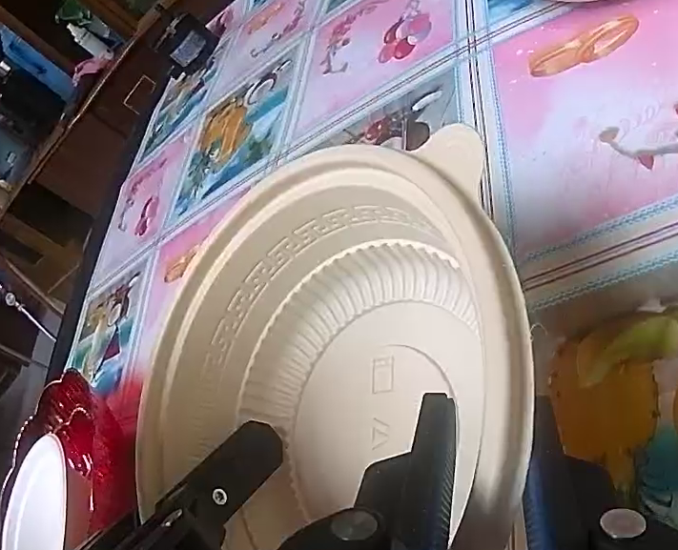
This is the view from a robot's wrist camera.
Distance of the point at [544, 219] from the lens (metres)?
0.20 metres
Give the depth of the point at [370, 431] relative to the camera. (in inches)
7 inches
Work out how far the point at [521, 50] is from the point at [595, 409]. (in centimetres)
18 centimetres
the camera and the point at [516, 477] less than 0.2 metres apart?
yes
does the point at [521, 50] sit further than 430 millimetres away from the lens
no
